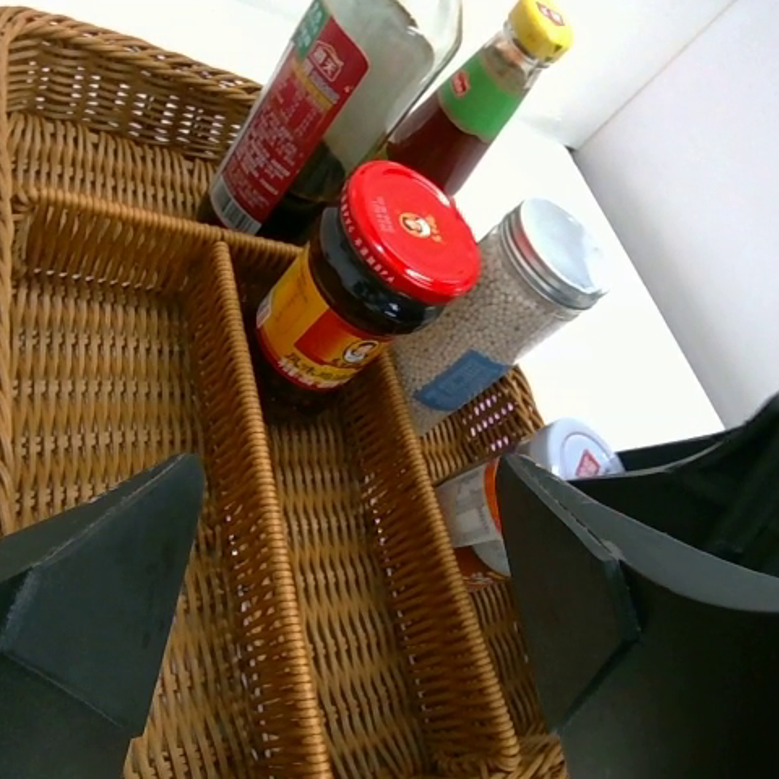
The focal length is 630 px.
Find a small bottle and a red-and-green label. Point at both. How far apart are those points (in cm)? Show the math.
Small bottle: at (445, 137), depth ~ 34.5 cm
Red-and-green label: at (477, 104), depth ~ 32.9 cm
Gap across the image ~ 1.8 cm
Depth gap = 34.5 - 32.9 = 1.6 cm
Distance = sqrt(gap across the image**2 + depth gap**2) = sqrt(1.8**2 + 1.6**2) = 2.4 cm
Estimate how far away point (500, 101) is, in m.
0.327
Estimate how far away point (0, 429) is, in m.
0.208
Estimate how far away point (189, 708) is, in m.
0.246
